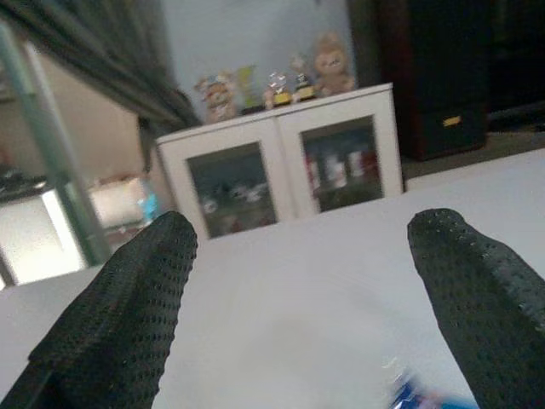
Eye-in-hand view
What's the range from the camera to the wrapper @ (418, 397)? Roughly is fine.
216 mm
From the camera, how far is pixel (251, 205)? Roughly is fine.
1051 mm
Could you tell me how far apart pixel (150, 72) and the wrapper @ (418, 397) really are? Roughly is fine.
1103 mm
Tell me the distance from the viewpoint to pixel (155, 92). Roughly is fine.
1084 mm
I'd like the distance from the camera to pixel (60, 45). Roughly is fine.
1006 mm
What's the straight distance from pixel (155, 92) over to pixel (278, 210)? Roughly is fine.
541 mm
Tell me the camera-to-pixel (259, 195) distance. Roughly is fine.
1047 mm
